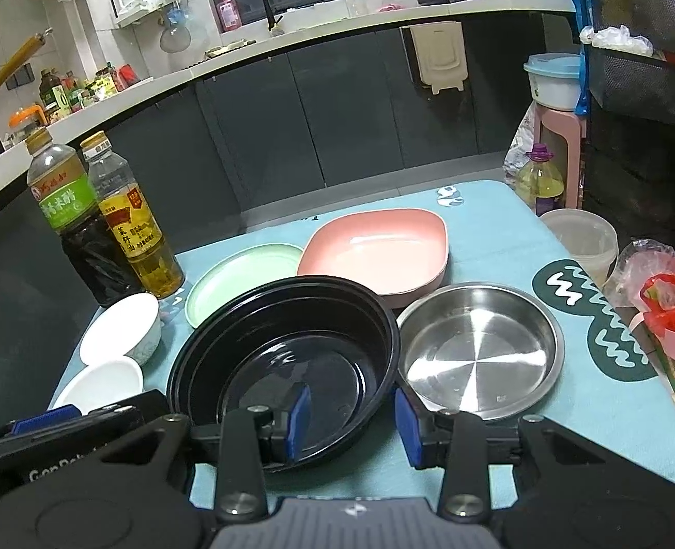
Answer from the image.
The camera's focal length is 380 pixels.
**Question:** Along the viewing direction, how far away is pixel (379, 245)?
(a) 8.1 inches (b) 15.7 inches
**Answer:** b

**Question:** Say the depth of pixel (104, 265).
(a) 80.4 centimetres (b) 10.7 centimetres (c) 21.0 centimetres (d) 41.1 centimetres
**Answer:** d

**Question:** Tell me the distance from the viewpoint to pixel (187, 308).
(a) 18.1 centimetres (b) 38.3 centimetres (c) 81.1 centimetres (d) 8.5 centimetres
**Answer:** b

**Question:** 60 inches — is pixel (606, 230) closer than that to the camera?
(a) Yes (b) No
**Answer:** a

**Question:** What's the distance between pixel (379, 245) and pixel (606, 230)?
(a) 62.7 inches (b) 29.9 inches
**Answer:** b

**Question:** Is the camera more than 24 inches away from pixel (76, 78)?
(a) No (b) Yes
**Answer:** b

